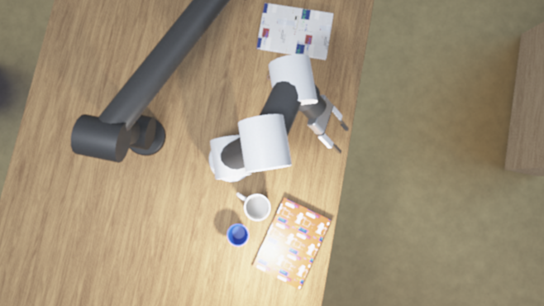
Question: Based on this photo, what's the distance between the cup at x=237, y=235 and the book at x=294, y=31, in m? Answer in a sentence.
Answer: The distance of the cup at x=237, y=235 from the book at x=294, y=31 is about 0.71 m.

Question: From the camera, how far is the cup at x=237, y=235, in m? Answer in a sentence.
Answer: The photo places the cup at x=237, y=235 at a depth of 1.25 m.

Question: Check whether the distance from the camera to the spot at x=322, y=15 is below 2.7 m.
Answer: yes

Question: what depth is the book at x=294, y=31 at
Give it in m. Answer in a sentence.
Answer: The camera is separated from the book at x=294, y=31 by 1.31 m.

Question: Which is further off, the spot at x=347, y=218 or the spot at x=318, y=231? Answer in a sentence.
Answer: Of the spot at x=347, y=218 and the spot at x=318, y=231, the more remote from the camera is the spot at x=347, y=218.

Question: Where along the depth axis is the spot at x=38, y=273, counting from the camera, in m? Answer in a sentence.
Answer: The range from the camera to the spot at x=38, y=273 is 1.20 m.

